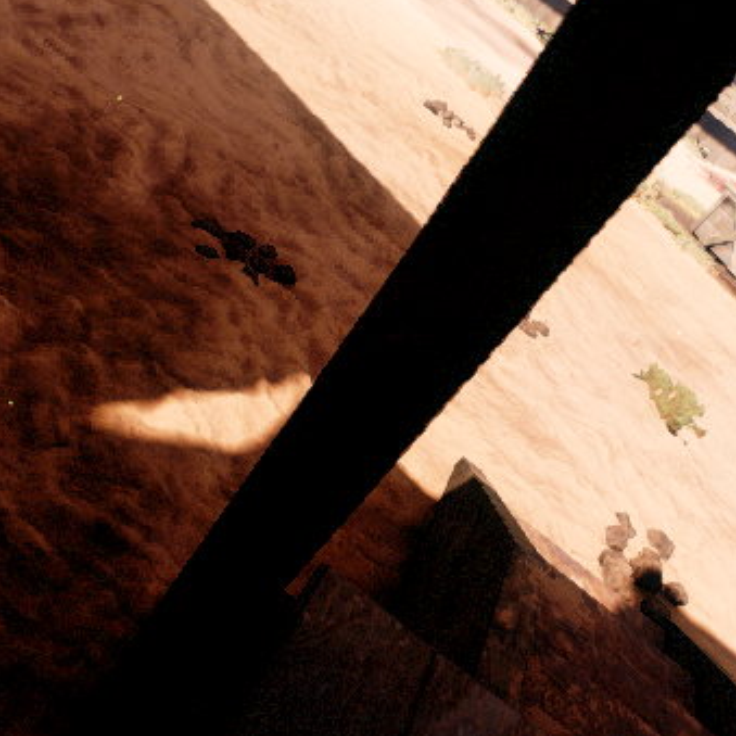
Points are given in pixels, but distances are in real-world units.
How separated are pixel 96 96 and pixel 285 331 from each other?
172 cm

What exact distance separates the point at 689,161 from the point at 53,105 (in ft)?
48.0

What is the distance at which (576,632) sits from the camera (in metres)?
2.24

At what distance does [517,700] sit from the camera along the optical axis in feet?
4.46

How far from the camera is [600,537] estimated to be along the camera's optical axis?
334 centimetres

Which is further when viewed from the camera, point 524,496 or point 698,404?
point 698,404

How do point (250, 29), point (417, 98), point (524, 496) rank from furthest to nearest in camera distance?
1. point (417, 98)
2. point (250, 29)
3. point (524, 496)

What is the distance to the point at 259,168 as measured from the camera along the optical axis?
420cm

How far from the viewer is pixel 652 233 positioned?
27.1 feet

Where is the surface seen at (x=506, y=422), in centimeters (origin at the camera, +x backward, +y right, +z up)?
(-364, 74, -28)

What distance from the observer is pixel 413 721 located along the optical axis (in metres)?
1.14

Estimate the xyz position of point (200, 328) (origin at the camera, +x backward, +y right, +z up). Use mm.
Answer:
(-2776, -651, 156)

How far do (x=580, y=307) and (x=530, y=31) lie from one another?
535 inches

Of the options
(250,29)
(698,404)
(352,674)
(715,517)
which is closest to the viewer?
(352,674)

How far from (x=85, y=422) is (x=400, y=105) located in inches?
212

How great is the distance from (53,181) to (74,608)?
6.24ft

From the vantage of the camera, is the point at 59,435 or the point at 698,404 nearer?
the point at 59,435

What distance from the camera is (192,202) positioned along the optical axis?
3.44m

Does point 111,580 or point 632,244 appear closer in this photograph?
point 111,580

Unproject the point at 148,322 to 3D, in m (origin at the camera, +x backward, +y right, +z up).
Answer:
(-2.61, -0.80, 0.17)

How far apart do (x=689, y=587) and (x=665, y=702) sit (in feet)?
4.70

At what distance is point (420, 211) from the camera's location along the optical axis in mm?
5054

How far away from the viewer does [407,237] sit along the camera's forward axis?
183 inches
